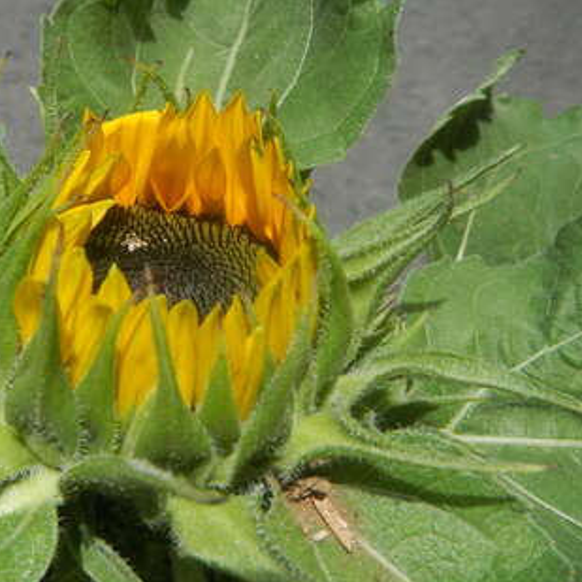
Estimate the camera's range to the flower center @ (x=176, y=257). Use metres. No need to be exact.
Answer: It's about 0.40 metres away.
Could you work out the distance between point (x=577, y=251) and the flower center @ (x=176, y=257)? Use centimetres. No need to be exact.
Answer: Somewhere around 12 centimetres.
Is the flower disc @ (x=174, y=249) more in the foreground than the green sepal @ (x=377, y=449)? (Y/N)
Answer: N.
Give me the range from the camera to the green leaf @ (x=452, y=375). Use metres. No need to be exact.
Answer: 0.36 metres, roughly.
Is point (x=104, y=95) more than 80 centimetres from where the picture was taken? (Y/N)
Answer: N.
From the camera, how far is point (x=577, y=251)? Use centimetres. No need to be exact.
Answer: 45 centimetres, roughly.
